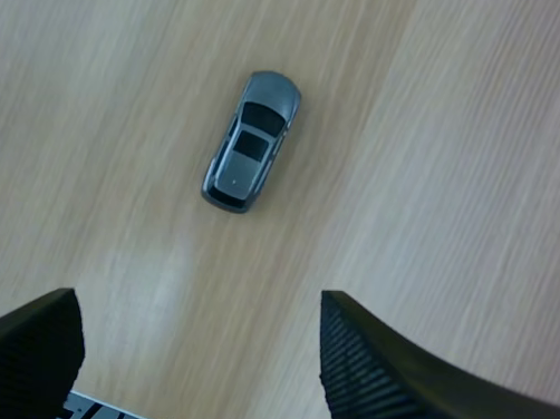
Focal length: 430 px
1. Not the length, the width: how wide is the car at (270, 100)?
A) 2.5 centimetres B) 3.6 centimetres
A) 2.5 centimetres
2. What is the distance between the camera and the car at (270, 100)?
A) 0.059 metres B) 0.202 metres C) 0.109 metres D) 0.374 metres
B) 0.202 metres
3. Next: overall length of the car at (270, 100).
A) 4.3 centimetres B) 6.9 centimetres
B) 6.9 centimetres
